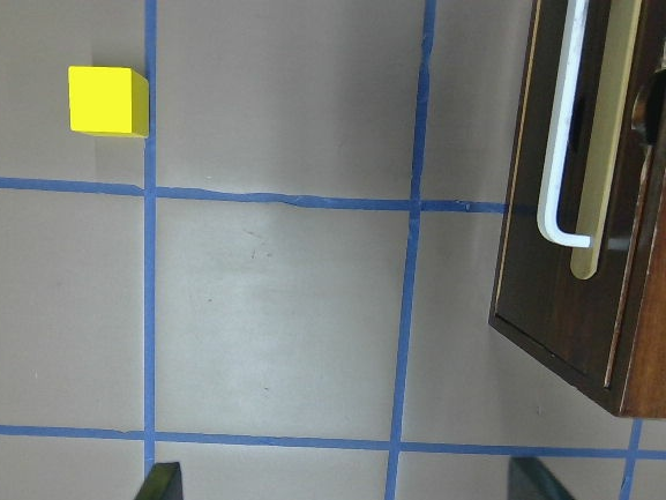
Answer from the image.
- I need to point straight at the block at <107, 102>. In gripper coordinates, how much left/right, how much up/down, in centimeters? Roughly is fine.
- 16cm left, 17cm up
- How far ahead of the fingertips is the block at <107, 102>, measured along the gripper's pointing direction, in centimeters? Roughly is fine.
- 28cm
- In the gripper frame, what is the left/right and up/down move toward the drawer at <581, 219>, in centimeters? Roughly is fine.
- 17cm right, 7cm up
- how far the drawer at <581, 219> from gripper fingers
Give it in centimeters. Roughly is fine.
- 27cm
